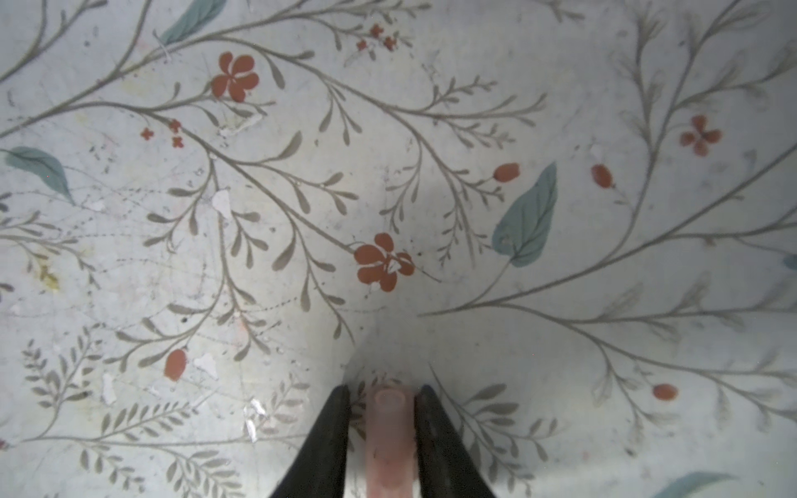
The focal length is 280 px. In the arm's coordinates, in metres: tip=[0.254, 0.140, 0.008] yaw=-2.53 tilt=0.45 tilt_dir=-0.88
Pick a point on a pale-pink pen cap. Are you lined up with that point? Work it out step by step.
Pale-pink pen cap: pixel (390, 440)
Going straight down, the gripper lands at: (381, 399)
Error right in the image ≈ 0.003 m
Error up in the image ≈ -0.013 m
Image right, in the arm's axes = (cos(yaw), sin(yaw)) = (cos(-2.53), sin(-2.53)) = (-0.819, -0.574)
Image up, in the arm's axes = (-sin(yaw), cos(yaw)) = (0.574, -0.819)
Move = error right × image right + error up × image up = 0.003 × (-0.819, -0.574) + (-0.013) × (0.574, -0.819) = (-0.010, 0.009) m
Target = tip + move = (0.254, 0.140) + (-0.010, 0.009) = (0.244, 0.149) m
Length of the move = √((-0.010)² + 0.009²) = 0.013 m
Lined up (within 0.02 m)? 0.013 < 0.02, so yes
